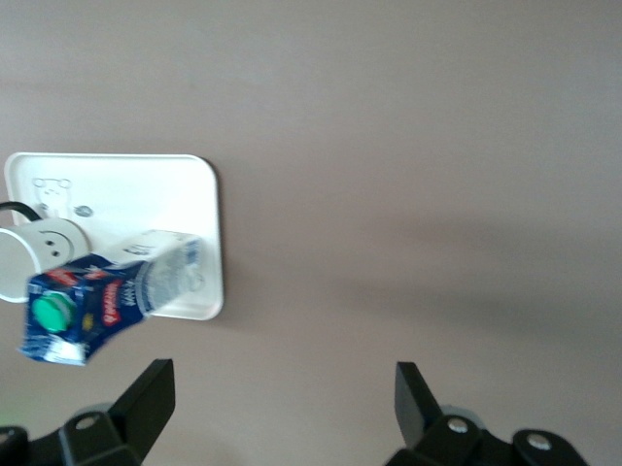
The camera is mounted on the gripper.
Query: To get the white cup at 37,247 out of the picture by the shortest sideways route, do I slide it left or right?
Result: left
Query: For the green cap at 52,310 and the white cup at 37,247 to be equally far from the camera by moving only the green cap at 52,310, should the green cap at 52,310 go toward the camera or away from the camera?
Result: away from the camera
